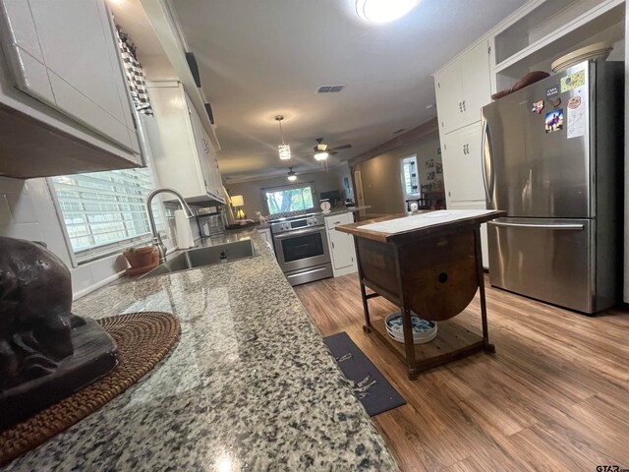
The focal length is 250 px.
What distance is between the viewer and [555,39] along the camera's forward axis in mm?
1943

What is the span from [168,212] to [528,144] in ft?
9.84

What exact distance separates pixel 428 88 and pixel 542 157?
2078mm

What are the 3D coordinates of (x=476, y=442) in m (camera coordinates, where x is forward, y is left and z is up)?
(1.05, -0.67, -0.85)

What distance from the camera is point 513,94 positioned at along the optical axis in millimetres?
1987

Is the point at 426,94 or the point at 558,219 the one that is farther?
the point at 426,94

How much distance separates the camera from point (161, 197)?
2021 mm

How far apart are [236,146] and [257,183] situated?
5126 millimetres

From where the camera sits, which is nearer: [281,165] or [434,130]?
[434,130]

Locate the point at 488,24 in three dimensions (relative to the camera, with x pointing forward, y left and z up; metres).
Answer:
(2.21, -1.52, 1.84)

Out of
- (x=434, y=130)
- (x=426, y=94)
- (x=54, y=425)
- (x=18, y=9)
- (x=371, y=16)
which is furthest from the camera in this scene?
(x=434, y=130)

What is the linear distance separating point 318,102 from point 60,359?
364cm

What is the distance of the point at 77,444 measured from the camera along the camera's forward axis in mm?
292

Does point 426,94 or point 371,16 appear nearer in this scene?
point 371,16

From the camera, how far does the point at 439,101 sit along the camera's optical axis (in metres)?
3.04

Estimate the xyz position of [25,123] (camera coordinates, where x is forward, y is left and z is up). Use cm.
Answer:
(44, 50, 19)

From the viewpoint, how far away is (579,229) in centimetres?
174

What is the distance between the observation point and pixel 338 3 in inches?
67.2

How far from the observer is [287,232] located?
11.6 feet

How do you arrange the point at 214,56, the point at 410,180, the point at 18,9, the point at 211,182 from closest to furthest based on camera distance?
the point at 18,9, the point at 214,56, the point at 211,182, the point at 410,180

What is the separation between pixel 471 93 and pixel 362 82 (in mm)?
1165

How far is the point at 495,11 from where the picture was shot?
2.06 meters

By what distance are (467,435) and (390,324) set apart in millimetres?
767
